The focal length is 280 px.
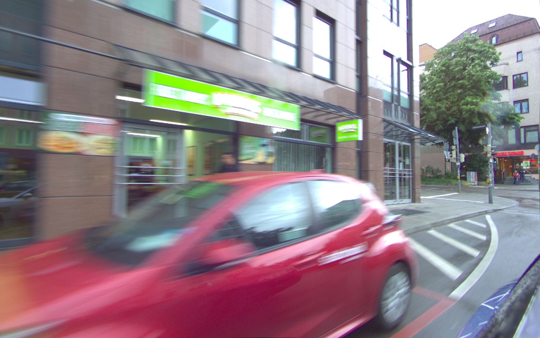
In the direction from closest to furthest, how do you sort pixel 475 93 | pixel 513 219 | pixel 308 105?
pixel 308 105 < pixel 513 219 < pixel 475 93

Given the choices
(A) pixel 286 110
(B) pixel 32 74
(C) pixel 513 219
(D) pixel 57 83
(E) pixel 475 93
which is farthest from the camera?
(E) pixel 475 93

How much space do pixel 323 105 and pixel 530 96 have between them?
41241 millimetres

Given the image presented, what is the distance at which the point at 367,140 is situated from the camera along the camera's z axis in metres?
10.0

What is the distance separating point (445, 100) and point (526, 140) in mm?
14480

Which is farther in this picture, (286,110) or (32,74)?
(286,110)

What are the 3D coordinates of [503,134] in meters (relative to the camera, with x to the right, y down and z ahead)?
(27.18, -3.42, 32.02)

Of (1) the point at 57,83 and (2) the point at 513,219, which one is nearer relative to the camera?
(1) the point at 57,83

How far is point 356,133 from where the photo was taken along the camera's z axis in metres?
8.22

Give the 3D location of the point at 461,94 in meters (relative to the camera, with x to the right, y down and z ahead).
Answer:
(20.96, -7.32, 29.95)

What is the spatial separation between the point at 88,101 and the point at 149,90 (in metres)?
1.04

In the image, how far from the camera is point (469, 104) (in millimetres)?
26414

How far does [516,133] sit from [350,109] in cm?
3911

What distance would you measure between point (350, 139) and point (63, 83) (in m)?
6.99

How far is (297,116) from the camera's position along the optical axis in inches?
304

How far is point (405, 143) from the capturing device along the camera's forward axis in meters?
11.7

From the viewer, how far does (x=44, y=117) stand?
4.42 metres

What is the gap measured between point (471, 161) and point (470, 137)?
3.18 m

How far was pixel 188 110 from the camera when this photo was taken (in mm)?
5129

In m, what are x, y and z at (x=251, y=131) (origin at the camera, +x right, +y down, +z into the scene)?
(-0.35, -0.79, 6.75)

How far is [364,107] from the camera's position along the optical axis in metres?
10.1

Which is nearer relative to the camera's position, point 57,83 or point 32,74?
point 57,83

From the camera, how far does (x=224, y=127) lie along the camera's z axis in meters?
7.57
